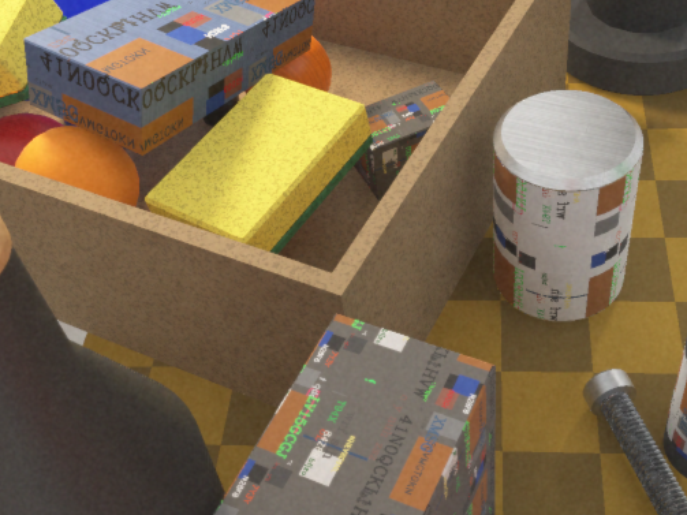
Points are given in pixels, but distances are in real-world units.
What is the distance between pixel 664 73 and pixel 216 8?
294mm

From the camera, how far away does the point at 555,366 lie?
529mm

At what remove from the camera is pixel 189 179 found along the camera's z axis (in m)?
0.53

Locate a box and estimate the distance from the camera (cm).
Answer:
[168, 51], 53.1 cm

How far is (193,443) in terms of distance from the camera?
300 mm

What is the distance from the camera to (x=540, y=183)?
472 millimetres

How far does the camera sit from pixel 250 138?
0.54m

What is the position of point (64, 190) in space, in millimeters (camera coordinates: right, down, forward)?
(-134, -32, 485)

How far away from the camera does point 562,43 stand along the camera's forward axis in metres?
0.63

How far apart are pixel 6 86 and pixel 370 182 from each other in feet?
0.72

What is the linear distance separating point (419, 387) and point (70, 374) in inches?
4.57

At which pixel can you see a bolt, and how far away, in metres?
(642, 452), 0.470 metres

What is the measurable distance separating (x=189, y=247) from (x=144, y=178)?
8.60 inches

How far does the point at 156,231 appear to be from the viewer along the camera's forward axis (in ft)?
1.51

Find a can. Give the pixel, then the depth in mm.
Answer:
(563,202), 474 mm

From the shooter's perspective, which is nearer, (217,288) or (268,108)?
(217,288)

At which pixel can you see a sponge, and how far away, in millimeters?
[265,164], 522 millimeters

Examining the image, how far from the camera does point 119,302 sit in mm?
532

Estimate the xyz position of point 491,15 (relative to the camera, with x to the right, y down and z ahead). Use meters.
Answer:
(0.097, -0.159, 0.647)
